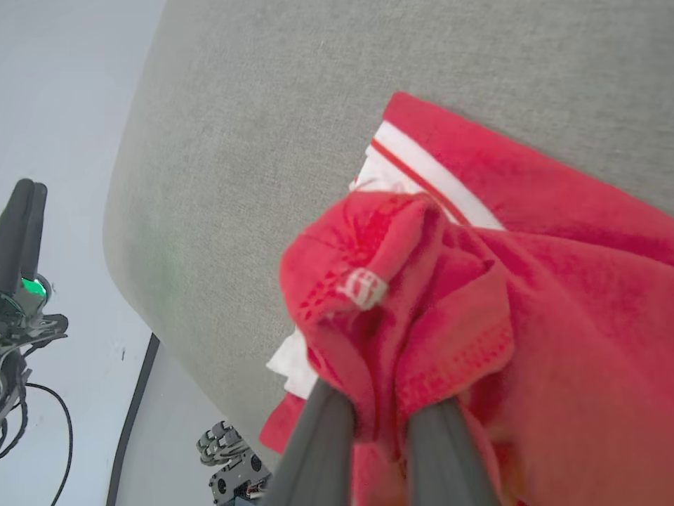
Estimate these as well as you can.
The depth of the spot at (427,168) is 15.7 cm.
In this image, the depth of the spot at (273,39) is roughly 27.9 cm.
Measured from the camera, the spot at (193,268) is 31.7 cm away.
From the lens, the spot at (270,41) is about 28.0 cm away.
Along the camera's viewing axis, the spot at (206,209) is 30.6 cm out.
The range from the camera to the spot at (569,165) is 13.0 cm.
